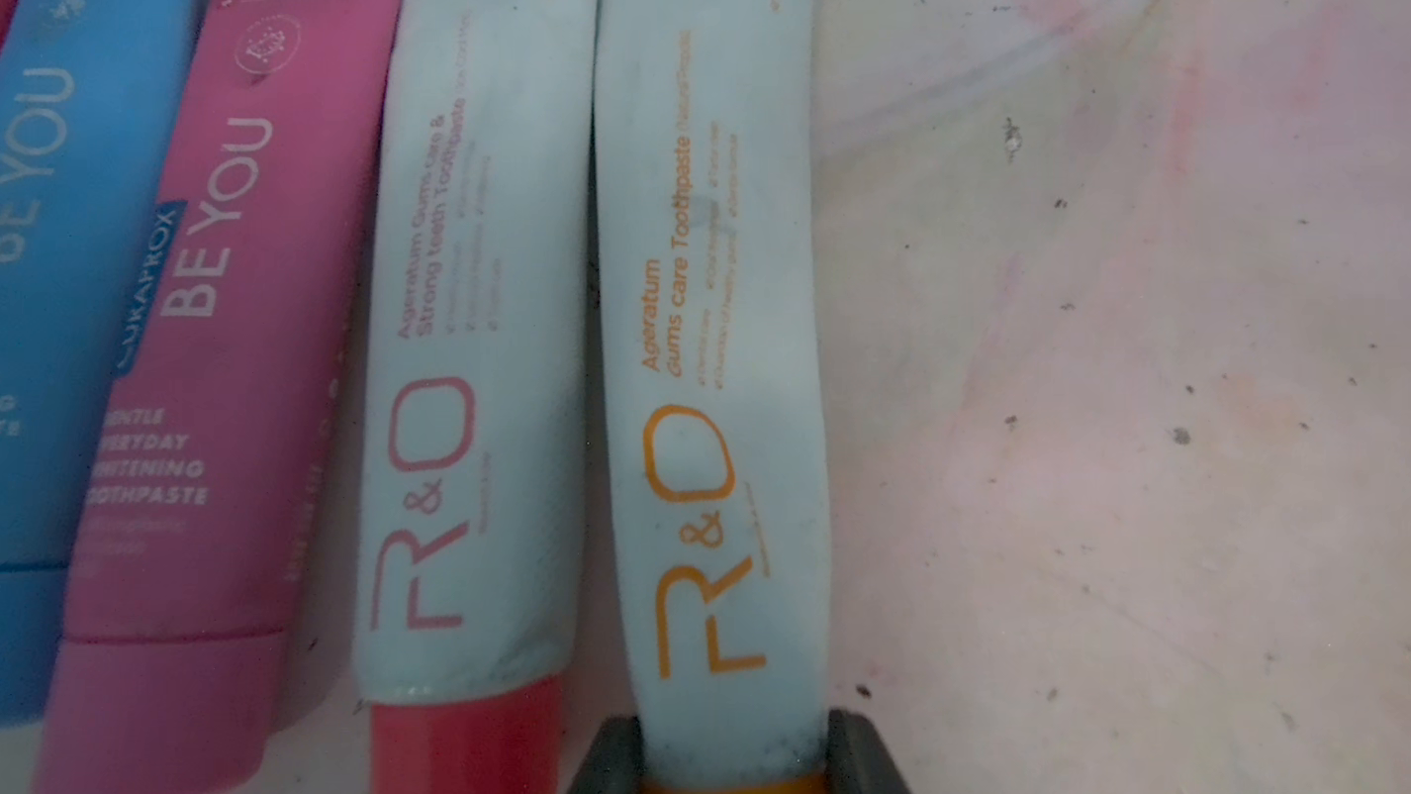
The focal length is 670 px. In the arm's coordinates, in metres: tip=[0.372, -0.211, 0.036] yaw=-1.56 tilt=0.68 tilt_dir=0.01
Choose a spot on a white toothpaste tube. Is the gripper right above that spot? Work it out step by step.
White toothpaste tube: at (478, 284)
Spot straight below the gripper: (734, 717)
Error right in the picture ~ -0.042 m
Error up in the picture ~ 0.061 m
Picture right, in the arm's axes = (cos(yaw), sin(yaw)) = (cos(-1.56), sin(-1.56)) = (0.011, -1.000)
Picture up, in the arm's axes = (-sin(yaw), cos(yaw)) = (1.000, 0.011)
Move = error right * picture right + error up * picture up = -0.042 * (0.011, -1.000) + 0.061 * (1.000, 0.011) = (0.061, 0.043) m
Goal = tip + move = (0.372, -0.211) + (0.061, 0.043) = (0.433, -0.168) m
Length of the move = sqrt(0.061**2 + 0.043**2) = 0.075 m
Lined up (within 0.02 m)? 0.075 >= 0.02, so no
